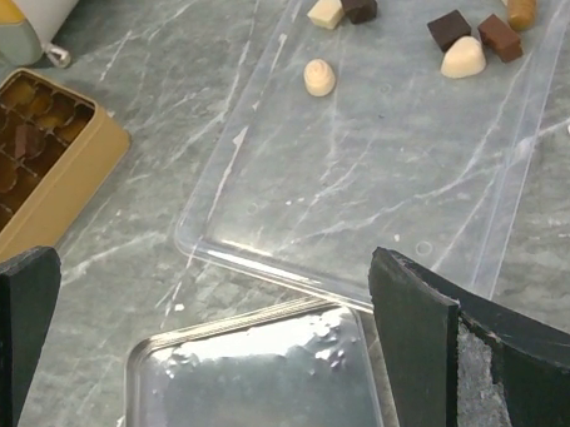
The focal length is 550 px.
Operator: If only the left half of the picture were kept, would the golden-tan rectangular compartment box at (4,195) be cropped out?
Robot: no
Operator: Dragging the golden-tan rectangular compartment box at (4,195) to the left in the image: toward the centre or away from the centre?
Robot: away from the centre
